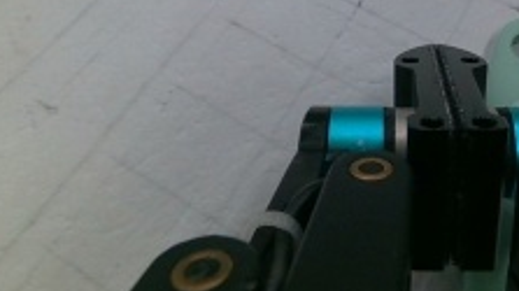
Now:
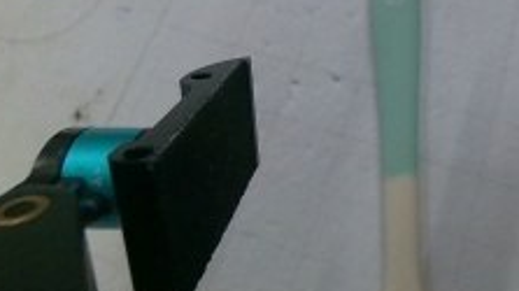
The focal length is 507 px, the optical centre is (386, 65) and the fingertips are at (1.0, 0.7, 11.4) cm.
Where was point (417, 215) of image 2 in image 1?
out of view
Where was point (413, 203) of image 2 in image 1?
out of view
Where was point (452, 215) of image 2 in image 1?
out of view
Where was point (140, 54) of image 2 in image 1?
[45, 200]
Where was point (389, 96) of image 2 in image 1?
out of view
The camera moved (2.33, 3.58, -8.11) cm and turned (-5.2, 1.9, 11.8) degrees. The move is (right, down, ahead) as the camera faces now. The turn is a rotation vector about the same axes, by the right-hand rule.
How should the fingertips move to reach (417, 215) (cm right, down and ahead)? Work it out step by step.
In image 1: out of view, so can't triangulate
Depth by eye ≈ 16.1 cm
Right of the camera = (x - centre x) * depth / focal length = (417 - 386) * 16.1 / 507 = 1.0 cm
Down from the camera = (y - centre y) * depth / focal length = (215 - 65) * 16.1 / 507 = 4.8 cm
Offset = (right, down, depth) - fingertips = (1.0, 4.8, 16.1) - (1.0, 0.7, 11.4) = (0.0, 4.1, 4.7) cm
Between the fingers? no
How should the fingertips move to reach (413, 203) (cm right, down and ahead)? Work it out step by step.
In image 1: out of view, so can't triangulate
Depth by eye ≈ 16.2 cm
Right of the camera = (x - centre x) * depth / focal length = (413 - 386) * 16.2 / 507 = 0.9 cm
Down from the camera = (y - centre y) * depth / focal length = (203 - 65) * 16.2 / 507 = 4.4 cm
Offset = (right, down, depth) - fingertips = (0.9, 4.4, 16.2) - (1.0, 0.7, 11.4) = (-0.1, 3.7, 4.8) cm
Between the fingers? no
